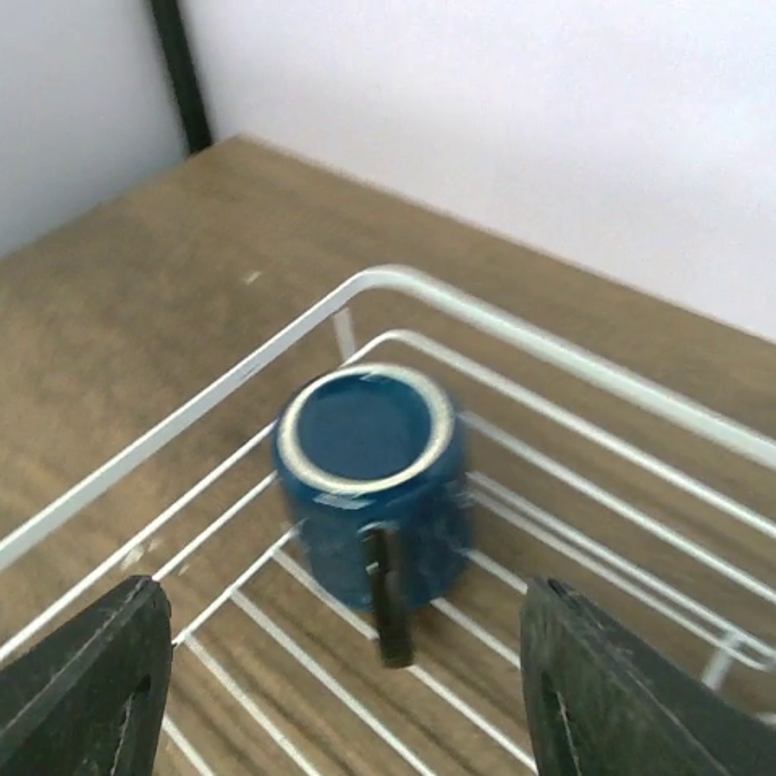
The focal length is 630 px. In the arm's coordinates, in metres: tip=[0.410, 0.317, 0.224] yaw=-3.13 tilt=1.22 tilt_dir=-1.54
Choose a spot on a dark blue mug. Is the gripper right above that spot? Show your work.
Dark blue mug: pixel (369, 437)
Where the gripper would land: below the image
Offset right in the image ~ 0.002 m
Offset up in the image ~ 0.127 m
Image right, in the arm's axes = (cos(yaw), sin(yaw)) = (cos(-3.13), sin(-3.13)) = (-1.000, -0.012)
Image up, in the arm's axes = (-sin(yaw), cos(yaw)) = (0.012, -1.000)
Move = offset right * image right + offset up * image up = 0.002 * (-1.000, -0.012) + 0.127 * (0.012, -1.000) = (0.000, -0.127) m
Goal = tip + move = (0.410, 0.317) + (0.000, -0.127) = (0.410, 0.190) m
Distance to move = sqrt(0.000**2 + (-0.127)**2) = 0.127 m
Lined up (within 0.02 m)? 0.127 >= 0.02, so no
